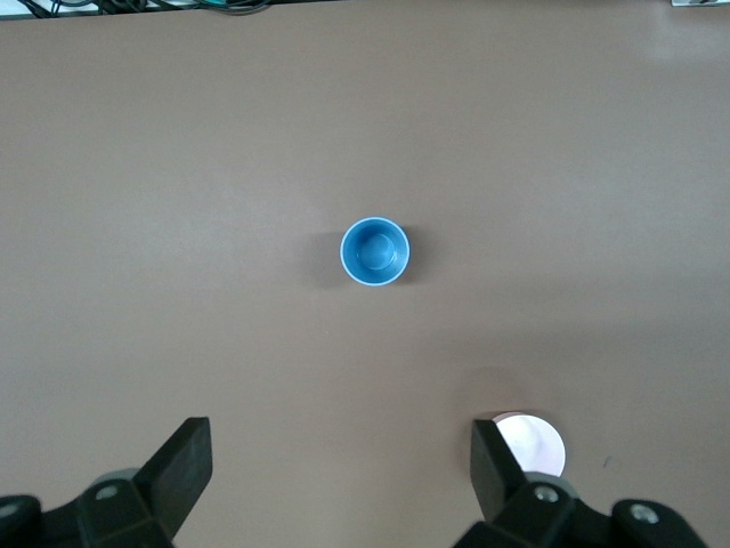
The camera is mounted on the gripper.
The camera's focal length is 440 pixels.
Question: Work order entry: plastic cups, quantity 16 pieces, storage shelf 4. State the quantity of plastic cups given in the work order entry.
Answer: The work order lists 16 pieces.

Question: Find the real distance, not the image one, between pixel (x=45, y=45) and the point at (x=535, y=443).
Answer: around 91.2 cm

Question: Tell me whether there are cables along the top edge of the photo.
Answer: Yes, there are dark cables at the top left.

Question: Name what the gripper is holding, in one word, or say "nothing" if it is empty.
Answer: Nothing

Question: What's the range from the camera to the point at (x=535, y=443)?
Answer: around 63.5 cm

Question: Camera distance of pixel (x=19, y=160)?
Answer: around 64.4 cm

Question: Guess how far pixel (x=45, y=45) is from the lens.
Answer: around 63.3 cm

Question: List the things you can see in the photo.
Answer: A blue cup, a round white object, two black gripper fingers, and some dark cables are on or around a plain greyish-beige surface.

